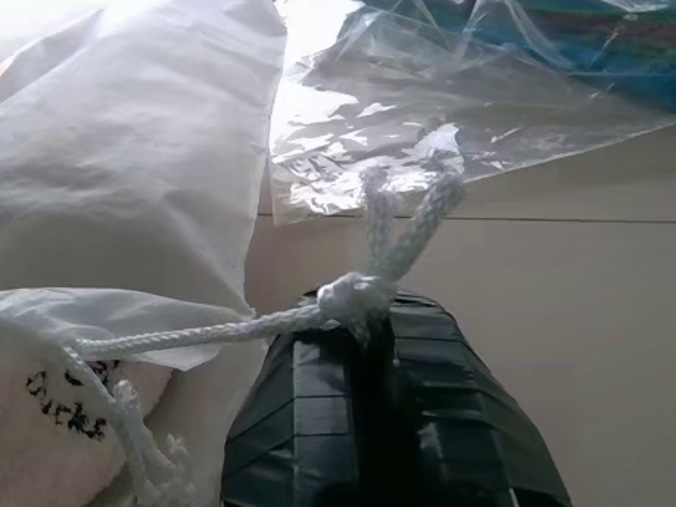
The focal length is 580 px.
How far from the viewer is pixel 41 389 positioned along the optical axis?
14.0cm

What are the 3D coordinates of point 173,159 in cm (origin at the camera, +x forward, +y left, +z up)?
(17.2, 5.0, 2.8)

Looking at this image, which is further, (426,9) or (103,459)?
(426,9)

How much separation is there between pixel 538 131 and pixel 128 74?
172 millimetres

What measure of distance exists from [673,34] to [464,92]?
90mm

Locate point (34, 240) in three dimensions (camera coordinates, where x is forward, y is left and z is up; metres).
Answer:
(0.145, 0.079, 0.003)

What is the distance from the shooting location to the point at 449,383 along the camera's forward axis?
0.067 m

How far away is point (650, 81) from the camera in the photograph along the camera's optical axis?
26.7 cm

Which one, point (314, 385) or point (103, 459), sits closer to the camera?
point (314, 385)

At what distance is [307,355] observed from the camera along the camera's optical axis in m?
0.071

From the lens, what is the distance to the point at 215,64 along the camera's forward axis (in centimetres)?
21.9

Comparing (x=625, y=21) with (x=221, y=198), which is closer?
(x=221, y=198)

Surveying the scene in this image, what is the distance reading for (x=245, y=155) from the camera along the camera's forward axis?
0.197 meters

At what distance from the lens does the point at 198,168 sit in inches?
6.86

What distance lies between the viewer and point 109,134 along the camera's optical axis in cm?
16.9

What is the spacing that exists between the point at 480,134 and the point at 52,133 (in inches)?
6.99

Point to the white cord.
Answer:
(192, 336)
